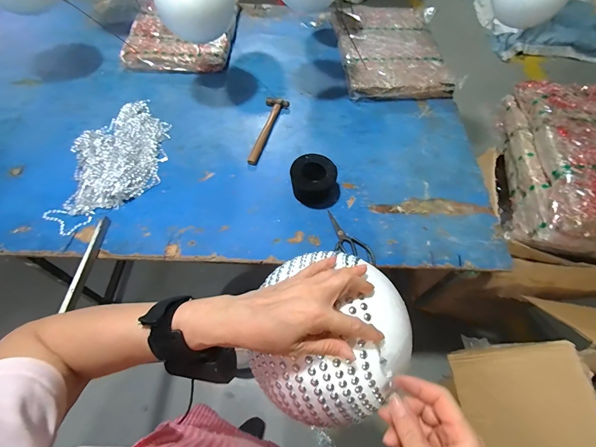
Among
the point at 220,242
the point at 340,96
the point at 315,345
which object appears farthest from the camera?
the point at 340,96

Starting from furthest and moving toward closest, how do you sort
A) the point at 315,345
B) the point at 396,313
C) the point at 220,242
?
the point at 220,242 > the point at 396,313 > the point at 315,345

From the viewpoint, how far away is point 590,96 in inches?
35.92

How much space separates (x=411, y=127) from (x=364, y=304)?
84.5 cm

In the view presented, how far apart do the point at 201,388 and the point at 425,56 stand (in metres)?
1.528

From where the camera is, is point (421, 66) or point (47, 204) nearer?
point (47, 204)

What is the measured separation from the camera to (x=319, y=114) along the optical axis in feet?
3.397

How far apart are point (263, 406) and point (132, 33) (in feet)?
4.934

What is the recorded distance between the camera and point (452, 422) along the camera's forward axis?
251 millimetres

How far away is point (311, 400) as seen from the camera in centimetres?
30.5

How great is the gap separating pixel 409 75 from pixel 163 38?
0.891 m

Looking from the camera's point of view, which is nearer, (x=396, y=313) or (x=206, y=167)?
(x=396, y=313)

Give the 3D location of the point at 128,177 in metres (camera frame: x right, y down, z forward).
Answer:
(-0.452, -0.122, 0.840)

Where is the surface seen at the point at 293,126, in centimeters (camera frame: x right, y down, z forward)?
(-1.3, -30.7, 99.3)

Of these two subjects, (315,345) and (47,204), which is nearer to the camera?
(315,345)

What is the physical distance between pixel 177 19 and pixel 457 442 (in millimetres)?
1004

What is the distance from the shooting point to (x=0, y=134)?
0.983 m

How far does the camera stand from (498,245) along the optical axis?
2.528 ft

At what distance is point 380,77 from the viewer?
3.474 feet

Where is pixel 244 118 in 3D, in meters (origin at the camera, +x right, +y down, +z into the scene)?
(-0.168, -0.330, 0.990)

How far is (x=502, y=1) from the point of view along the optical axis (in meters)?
0.924

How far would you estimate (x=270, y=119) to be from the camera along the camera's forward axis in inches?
39.28

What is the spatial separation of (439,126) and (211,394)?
1306 mm
